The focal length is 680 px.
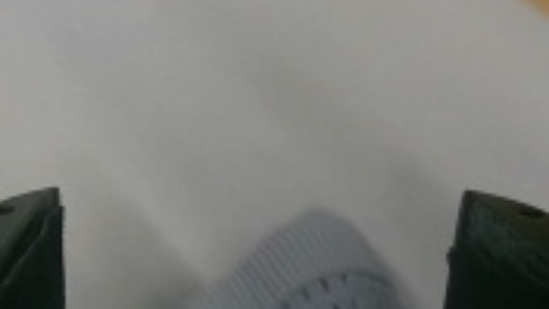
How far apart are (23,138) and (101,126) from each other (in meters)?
0.02

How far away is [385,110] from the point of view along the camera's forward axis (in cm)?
15.1

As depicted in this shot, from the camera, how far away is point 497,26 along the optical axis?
16.6 cm

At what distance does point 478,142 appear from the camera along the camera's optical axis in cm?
14.9

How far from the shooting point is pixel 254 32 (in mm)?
159

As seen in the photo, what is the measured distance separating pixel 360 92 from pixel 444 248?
3.9 cm

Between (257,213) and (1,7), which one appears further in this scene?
(1,7)

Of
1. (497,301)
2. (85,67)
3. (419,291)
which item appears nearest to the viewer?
(497,301)

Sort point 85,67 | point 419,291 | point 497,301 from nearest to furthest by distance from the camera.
point 497,301
point 419,291
point 85,67

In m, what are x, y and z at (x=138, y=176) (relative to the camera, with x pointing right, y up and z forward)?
(-0.028, -0.004, 0.136)

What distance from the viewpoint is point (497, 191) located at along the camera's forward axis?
0.14 meters

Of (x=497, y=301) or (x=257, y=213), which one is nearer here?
(x=497, y=301)

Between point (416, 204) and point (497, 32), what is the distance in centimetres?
5.1

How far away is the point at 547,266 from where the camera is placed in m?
0.08

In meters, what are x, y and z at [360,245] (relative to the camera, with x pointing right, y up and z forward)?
(0.015, -0.016, 0.123)

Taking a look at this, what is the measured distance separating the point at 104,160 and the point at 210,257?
3.1 cm

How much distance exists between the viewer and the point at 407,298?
4.56 inches

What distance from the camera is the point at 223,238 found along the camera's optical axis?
13.1 cm

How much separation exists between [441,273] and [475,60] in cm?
5.4

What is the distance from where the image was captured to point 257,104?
0.15 m

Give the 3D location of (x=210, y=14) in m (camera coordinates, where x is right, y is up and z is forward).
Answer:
(-0.015, 0.033, 0.160)
